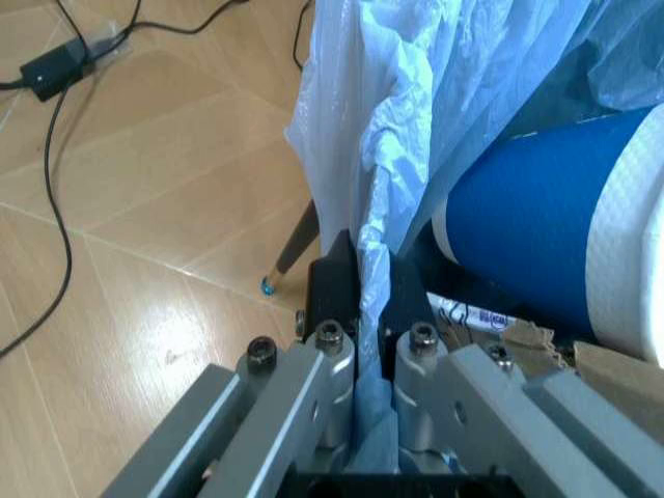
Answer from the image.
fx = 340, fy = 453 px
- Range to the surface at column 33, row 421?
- 58.5 cm.
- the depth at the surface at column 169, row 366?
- 67.7 cm.
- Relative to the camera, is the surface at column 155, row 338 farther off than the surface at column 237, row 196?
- No.
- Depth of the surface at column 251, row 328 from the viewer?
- 74.8 cm.
